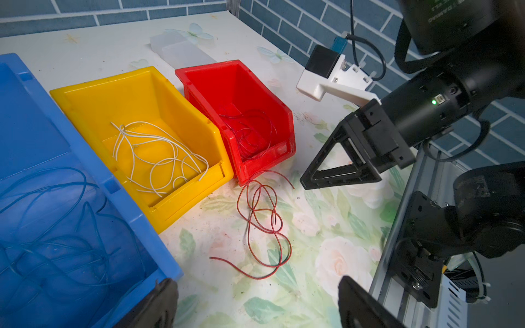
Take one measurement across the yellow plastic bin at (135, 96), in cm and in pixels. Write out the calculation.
Actual span ≈ 18.0 cm
Opposite edges: (107, 78), (202, 199)
Span in the image = √((202 - 107)² + (199 - 78)²) = 154 px
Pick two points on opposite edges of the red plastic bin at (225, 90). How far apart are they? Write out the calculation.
Actual span ≈ 18.0 cm
Opposite edges: (212, 64), (275, 164)
Span in the image = √((275 - 212)² + (164 - 64)²) = 118 px
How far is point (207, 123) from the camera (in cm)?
22.5
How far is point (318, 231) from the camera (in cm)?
27.6
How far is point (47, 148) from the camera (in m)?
0.222
